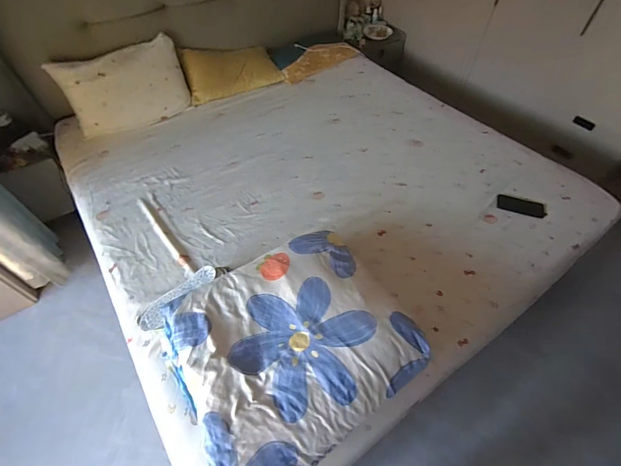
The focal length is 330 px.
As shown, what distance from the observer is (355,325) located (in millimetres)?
775

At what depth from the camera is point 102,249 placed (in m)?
1.175

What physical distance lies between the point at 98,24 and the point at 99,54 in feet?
0.380

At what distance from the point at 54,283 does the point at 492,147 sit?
2.048 metres

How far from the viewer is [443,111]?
1.629 meters

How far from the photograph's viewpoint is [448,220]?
47.01 inches

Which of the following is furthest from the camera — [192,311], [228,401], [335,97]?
[335,97]

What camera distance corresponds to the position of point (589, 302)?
134.4 centimetres

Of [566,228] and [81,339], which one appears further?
[81,339]

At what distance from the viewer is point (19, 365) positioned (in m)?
1.355

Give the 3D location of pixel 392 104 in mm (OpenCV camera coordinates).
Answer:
(412, -643, 1649)

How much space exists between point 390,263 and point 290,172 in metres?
0.585

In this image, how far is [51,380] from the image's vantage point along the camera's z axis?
1.308 metres

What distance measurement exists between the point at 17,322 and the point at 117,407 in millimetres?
651

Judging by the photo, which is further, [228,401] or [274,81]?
[274,81]

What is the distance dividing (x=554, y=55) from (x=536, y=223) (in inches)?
39.65

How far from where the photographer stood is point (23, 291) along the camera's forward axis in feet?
4.796

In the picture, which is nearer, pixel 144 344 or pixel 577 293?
pixel 144 344

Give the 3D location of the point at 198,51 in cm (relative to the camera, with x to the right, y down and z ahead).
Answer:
(-54.7, -88.5, 161.3)

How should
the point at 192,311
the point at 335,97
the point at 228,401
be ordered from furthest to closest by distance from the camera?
the point at 335,97, the point at 192,311, the point at 228,401

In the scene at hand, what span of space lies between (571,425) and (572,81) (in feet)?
4.980

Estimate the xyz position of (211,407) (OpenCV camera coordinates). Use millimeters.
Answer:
(-205, 360, 682)

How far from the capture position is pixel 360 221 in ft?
3.936
